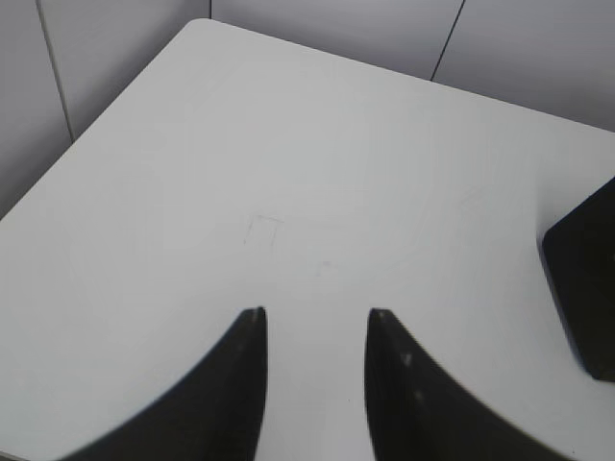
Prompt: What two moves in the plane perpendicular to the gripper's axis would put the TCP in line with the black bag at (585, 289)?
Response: right: 0.223 m, then down: 0.121 m

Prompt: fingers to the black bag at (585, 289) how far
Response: about 0.354 m

